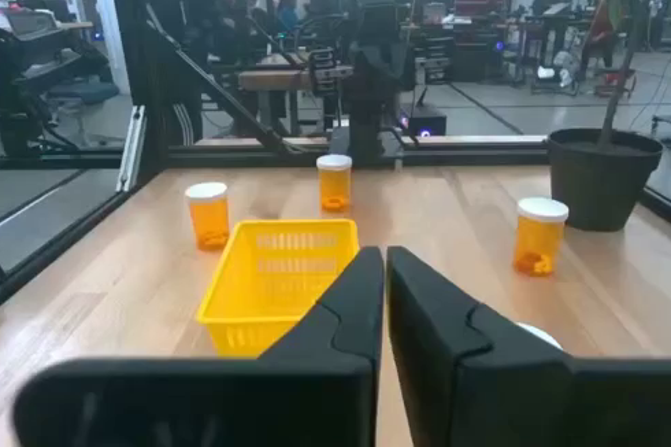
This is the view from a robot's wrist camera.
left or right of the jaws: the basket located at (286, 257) Left.
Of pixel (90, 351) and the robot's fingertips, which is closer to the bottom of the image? Pixel (90, 351).
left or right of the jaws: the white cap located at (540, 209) Right.
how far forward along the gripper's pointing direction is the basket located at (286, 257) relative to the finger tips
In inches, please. 10.9 in.
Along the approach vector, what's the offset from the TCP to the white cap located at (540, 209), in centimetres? 30.0 cm.
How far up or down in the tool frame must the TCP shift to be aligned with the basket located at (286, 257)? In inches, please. Down: 5.5 in.
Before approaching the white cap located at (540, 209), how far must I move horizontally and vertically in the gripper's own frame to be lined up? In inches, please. Right: 6.9 in / down: 4.0 in.
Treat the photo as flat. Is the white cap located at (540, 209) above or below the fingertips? Above.
